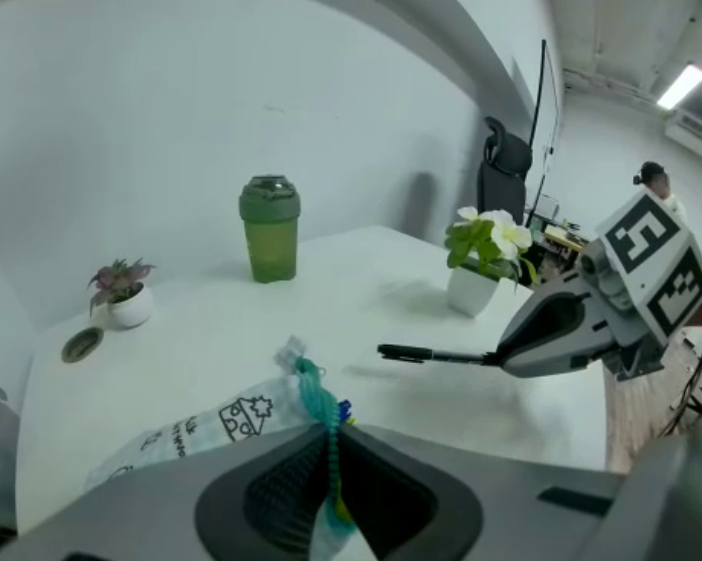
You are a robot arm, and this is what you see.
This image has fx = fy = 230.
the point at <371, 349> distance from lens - 9.8 in
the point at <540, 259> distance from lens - 86.0 in
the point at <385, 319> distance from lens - 11.8 in
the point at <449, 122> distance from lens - 35.0 in
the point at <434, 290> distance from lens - 15.2 in
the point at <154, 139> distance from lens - 11.5 in
